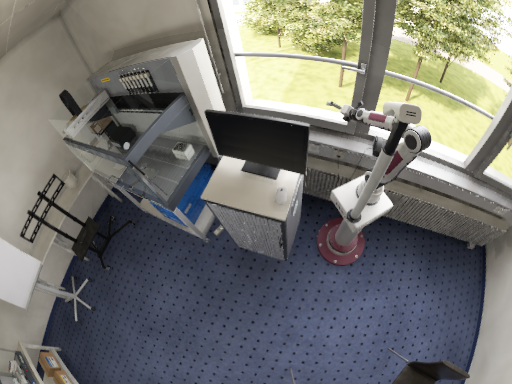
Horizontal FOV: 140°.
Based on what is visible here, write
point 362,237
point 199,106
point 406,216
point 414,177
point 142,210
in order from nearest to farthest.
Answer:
1. point 199,106
2. point 414,177
3. point 406,216
4. point 362,237
5. point 142,210

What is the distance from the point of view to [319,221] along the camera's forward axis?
2034mm

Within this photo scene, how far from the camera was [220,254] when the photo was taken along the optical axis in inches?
78.93

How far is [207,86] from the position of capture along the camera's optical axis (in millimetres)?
1119

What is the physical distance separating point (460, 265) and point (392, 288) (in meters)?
0.997

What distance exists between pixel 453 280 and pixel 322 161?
1.987 meters

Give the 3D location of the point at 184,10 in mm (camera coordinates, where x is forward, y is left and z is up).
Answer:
(952, 470, 1194)

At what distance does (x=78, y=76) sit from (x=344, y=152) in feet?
10.024

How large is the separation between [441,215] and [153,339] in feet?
9.800

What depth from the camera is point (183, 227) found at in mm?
2010

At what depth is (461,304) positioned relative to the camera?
1.206m

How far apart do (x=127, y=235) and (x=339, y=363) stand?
2.719 meters

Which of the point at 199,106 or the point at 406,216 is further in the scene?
the point at 406,216

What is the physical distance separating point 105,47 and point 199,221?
2.122m

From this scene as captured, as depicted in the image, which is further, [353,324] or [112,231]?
[112,231]

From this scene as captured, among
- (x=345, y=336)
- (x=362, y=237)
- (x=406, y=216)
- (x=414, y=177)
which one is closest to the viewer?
(x=414, y=177)

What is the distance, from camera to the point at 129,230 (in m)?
2.307

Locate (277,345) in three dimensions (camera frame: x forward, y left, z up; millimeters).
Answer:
(1469, -186, -1331)

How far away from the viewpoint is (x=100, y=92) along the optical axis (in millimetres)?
1285

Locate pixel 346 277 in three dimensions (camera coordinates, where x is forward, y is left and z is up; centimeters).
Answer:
(169.5, -83.4, -78.8)

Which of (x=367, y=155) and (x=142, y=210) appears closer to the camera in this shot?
(x=367, y=155)

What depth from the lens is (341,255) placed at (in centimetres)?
176.9

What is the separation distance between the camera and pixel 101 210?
2.554 metres
